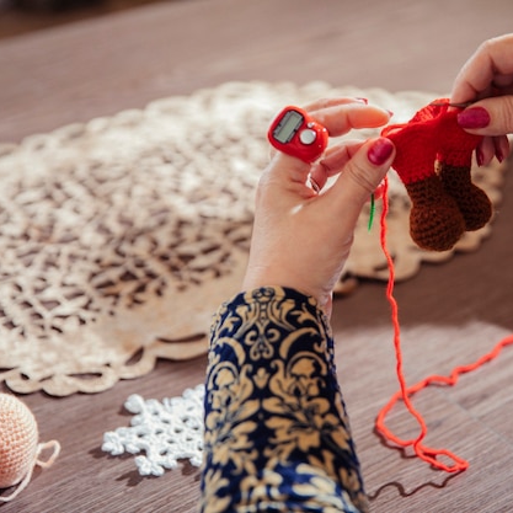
**Question:** Looking at this picture, how long is the crocheted toy seen at 438,176? Answer in mm. Digits only.
**Answer:** 80

**Question:** How wide is the white crochet snowflake where the fingers would close on it? Answer in mm. Digits only.
**Answer:** 62

**Question:** Can you measure the crocheted toy seen at 438,176 to the white crochet snowflake seen at 161,432? Answer in mm. Digits only.
**Answer:** 223

